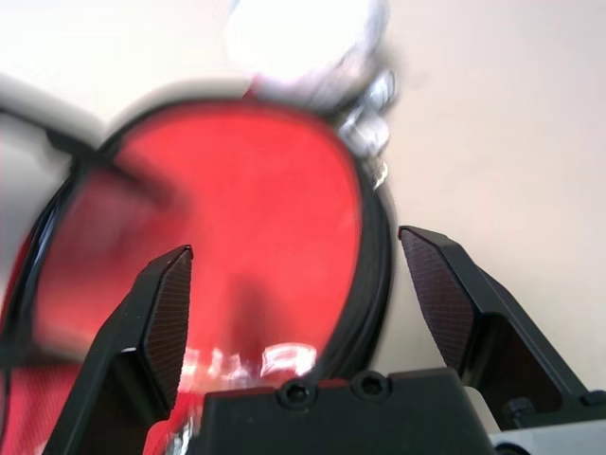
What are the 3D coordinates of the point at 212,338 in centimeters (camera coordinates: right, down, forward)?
(-4.0, 5.3, 17.5)

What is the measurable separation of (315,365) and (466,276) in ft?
0.31

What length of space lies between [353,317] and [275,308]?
0.04 metres

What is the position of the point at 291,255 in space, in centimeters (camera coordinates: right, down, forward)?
(-0.3, 1.4, 18.8)

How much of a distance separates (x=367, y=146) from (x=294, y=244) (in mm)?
71

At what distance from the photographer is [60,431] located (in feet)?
0.21

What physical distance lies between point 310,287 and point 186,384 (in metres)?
0.07

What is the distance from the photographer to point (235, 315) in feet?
0.59

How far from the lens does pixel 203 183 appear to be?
209 millimetres

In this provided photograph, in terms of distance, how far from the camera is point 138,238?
20.0 cm

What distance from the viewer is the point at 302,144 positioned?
0.698 ft

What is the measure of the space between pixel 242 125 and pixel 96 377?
17.3 centimetres

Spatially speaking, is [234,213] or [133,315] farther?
[234,213]

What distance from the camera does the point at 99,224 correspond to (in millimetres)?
202

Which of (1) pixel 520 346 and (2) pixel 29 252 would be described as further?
(2) pixel 29 252

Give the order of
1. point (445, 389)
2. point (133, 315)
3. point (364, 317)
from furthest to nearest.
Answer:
point (364, 317) → point (133, 315) → point (445, 389)

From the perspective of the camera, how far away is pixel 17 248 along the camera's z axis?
20.4 cm

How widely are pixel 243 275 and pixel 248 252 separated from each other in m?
0.01

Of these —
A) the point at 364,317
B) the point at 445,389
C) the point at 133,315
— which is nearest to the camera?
the point at 445,389

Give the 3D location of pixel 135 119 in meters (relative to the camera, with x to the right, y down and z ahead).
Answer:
(-0.102, -0.067, 0.234)

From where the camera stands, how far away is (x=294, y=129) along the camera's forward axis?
0.712 feet

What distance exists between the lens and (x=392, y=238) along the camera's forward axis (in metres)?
0.19

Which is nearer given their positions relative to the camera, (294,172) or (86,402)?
(86,402)
